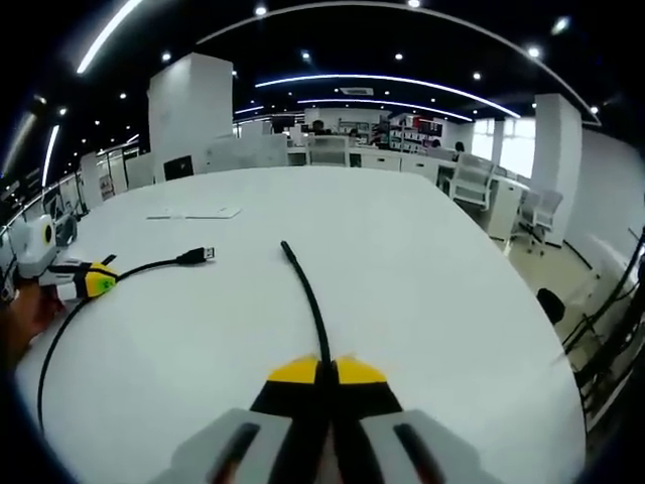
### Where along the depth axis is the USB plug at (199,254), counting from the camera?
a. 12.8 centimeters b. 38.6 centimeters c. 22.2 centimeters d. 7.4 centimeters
c

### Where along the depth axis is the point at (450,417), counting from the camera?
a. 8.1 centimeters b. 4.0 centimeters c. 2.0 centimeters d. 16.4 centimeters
a

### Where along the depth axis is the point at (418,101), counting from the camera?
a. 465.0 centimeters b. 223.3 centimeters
a

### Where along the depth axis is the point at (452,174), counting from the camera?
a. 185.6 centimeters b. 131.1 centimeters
a

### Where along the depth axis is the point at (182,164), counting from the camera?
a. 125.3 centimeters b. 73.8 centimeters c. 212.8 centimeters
c

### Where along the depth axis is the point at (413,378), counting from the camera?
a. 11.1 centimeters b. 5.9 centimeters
a

